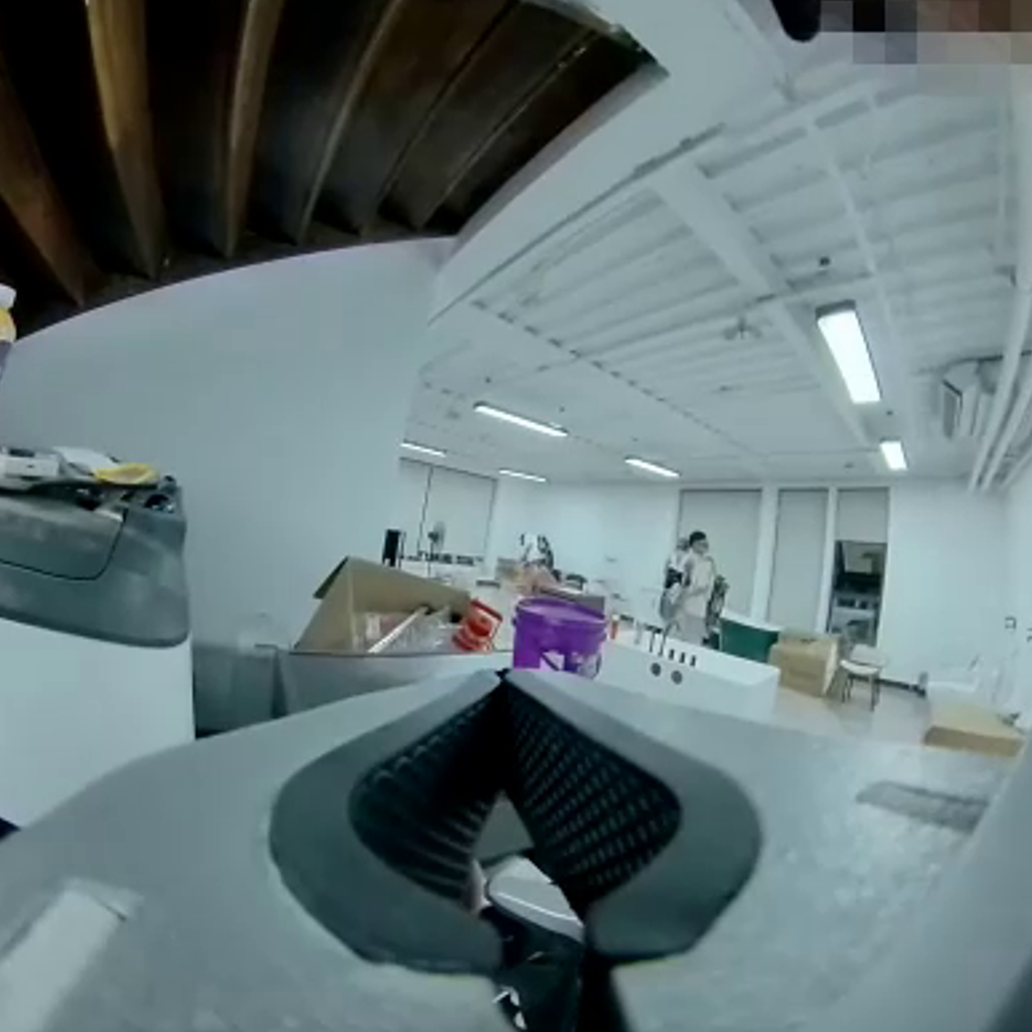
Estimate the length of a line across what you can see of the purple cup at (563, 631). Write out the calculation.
Physical span ≈ 15.7 cm
Edge pixels: (513, 626), (606, 637)
Apparent span = √((606 − 513)² + (637 − 626)²) = 94 px
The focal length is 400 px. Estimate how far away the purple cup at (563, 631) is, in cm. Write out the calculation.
Distance = focal length × physical span ÷ apparent span = 400 × 15.7 ÷ 94 = 66.8 cm
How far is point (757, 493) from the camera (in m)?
4.864
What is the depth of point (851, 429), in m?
3.225
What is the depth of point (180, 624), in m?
0.369
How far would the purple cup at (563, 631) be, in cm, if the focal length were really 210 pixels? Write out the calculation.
Distance = focal length × physical span ÷ apparent span = 210 × 15.7 ÷ 94 = 35.1 cm
